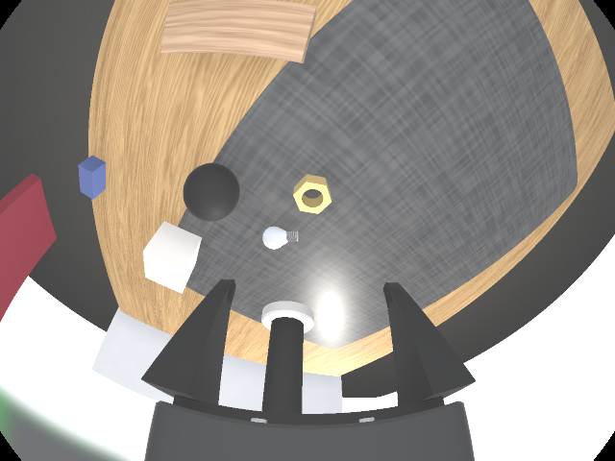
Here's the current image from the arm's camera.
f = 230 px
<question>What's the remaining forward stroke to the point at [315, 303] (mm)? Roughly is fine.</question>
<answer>127</answer>
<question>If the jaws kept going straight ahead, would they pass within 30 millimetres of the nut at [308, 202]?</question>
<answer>yep</answer>
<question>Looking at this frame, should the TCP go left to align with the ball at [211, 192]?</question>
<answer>yep</answer>
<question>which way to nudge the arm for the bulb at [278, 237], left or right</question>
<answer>left</answer>
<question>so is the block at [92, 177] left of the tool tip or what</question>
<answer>yep</answer>
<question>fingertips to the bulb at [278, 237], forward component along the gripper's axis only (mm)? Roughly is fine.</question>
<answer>104</answer>
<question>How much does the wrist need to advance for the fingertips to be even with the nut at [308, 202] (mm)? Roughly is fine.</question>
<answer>115</answer>
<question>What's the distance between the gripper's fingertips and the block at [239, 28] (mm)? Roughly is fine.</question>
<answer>174</answer>
